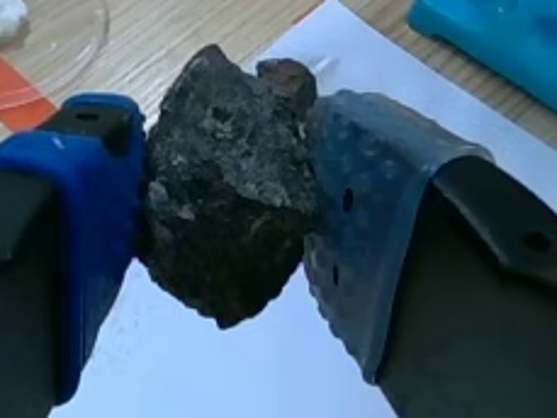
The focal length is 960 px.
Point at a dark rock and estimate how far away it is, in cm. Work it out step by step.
Position in the image: (229, 178)
Endpoints: (148, 180), (317, 195)
Size in the image = √((317 − 148)² + (195 − 180)²) = 170 px
Real size ≈ 2.1 cm
Distance = focal length × real size / size in the image = 960 × 2.1 / 170 = 11.9 cm
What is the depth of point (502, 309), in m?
0.090
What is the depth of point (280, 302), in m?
0.318
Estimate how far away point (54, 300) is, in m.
0.108
